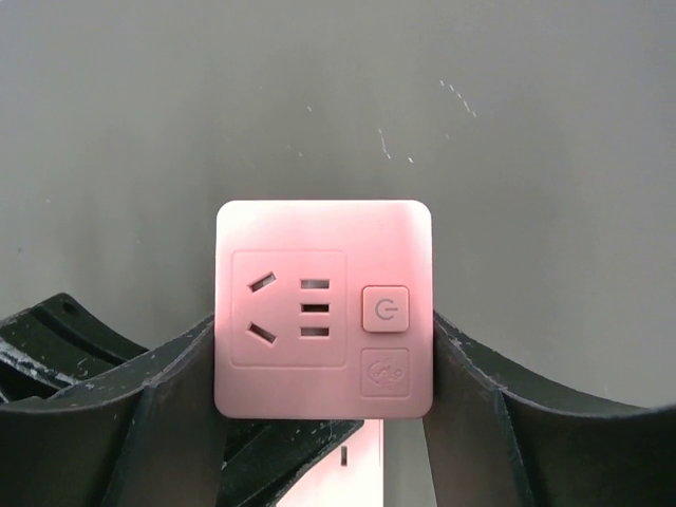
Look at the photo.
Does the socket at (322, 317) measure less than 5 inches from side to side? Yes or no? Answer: Yes
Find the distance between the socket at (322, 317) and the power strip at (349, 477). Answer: 5 inches
